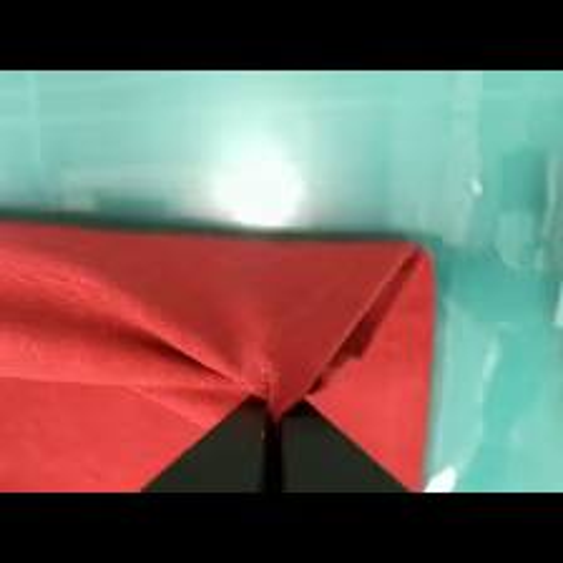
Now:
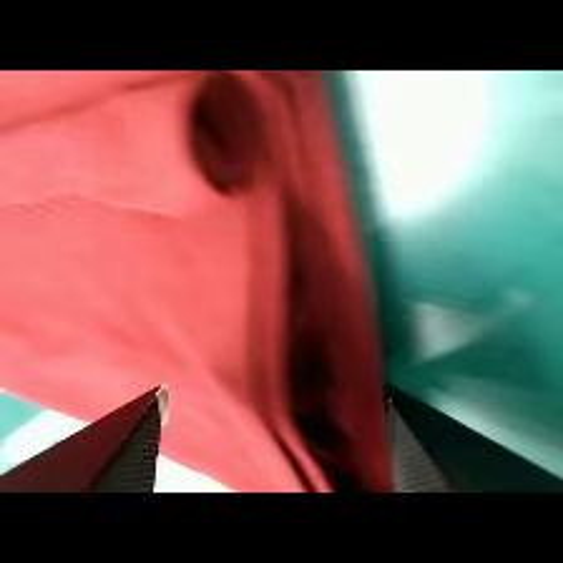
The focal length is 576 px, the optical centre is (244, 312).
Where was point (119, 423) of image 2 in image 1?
on the gripper
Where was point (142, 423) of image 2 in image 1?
on the gripper
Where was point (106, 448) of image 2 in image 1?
on the gripper
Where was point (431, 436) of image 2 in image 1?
on the gripper
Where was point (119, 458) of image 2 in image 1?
on the gripper
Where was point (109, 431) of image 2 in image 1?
on the gripper
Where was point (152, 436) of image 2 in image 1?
on the gripper
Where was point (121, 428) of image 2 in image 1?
on the gripper
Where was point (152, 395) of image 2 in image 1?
on the gripper
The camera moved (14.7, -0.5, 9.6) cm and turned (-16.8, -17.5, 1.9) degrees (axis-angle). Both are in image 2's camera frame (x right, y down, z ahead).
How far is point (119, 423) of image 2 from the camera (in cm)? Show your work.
In image 1: it moves with the camera, so can't triangulate
Depth ≈ 13.6 cm
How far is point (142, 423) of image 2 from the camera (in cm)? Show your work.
In image 1: it moves with the camera, so can't triangulate
Depth ≈ 14.0 cm
